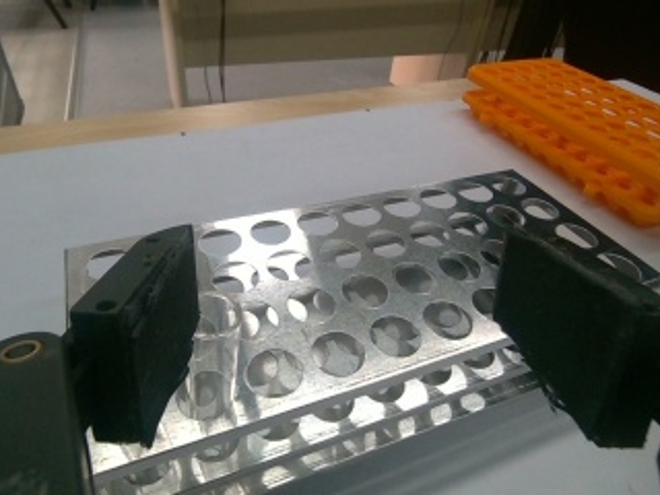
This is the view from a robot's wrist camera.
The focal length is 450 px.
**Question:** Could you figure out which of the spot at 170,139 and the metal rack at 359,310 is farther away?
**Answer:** spot at 170,139

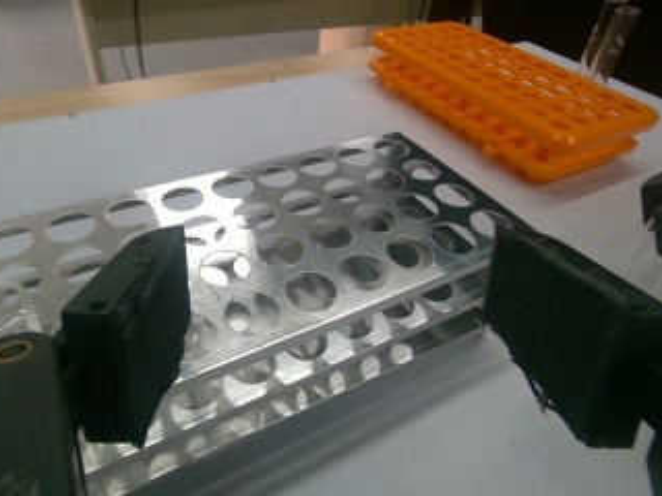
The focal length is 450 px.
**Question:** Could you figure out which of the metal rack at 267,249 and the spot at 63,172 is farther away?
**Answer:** spot at 63,172

